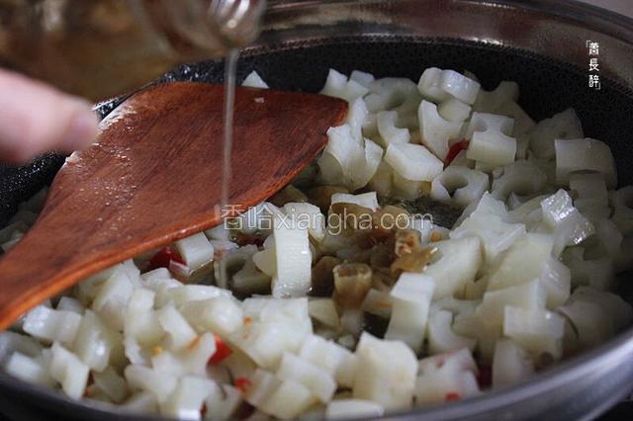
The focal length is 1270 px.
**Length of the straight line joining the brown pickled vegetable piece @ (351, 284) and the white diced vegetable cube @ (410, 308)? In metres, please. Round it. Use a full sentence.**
The vector from the brown pickled vegetable piece @ (351, 284) to the white diced vegetable cube @ (410, 308) has a length of 0.02m.

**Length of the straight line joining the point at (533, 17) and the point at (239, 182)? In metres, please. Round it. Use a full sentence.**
The vector from the point at (533, 17) to the point at (239, 182) has a length of 0.12m.

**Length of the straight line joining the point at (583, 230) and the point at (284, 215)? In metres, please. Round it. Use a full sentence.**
The vector from the point at (583, 230) to the point at (284, 215) has a length of 0.09m.

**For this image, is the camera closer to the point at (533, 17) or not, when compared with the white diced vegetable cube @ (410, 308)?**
no

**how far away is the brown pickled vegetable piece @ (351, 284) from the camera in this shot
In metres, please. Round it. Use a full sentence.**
The brown pickled vegetable piece @ (351, 284) appears at a camera distance of 0.37m.

